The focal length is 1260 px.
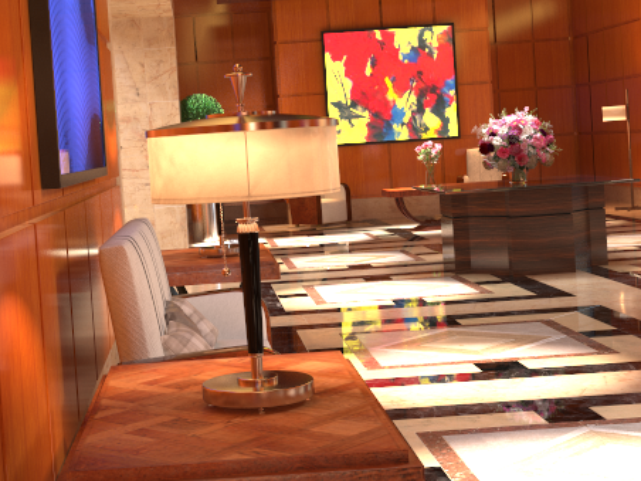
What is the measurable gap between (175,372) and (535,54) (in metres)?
18.7

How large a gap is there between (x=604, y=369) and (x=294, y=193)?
13.0 ft

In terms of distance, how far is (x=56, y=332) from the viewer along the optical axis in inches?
152

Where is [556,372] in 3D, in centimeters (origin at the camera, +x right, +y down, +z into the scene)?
(116, 65, 639)

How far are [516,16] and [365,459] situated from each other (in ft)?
64.3

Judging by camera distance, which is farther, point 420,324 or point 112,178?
point 420,324

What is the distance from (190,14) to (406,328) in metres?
13.7

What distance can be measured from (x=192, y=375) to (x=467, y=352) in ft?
12.6

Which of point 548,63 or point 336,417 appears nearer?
point 336,417

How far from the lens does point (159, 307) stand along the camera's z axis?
14.5 ft

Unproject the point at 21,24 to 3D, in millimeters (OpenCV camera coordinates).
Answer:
(-848, -613, 3499)

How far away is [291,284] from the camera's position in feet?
35.9

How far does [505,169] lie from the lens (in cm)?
1101

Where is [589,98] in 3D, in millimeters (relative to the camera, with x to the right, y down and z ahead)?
(4343, -2313, 20849)

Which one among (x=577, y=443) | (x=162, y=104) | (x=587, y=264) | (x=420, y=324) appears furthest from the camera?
(x=162, y=104)

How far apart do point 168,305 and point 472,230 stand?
6.40 meters

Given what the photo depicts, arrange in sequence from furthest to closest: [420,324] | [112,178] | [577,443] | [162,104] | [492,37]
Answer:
[492,37], [162,104], [420,324], [112,178], [577,443]

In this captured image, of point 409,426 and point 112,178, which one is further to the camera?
point 112,178

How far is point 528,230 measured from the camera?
10590mm

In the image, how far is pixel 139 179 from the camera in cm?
1410

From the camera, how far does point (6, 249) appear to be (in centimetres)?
297

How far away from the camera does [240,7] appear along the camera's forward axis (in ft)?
68.7

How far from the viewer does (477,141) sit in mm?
19237
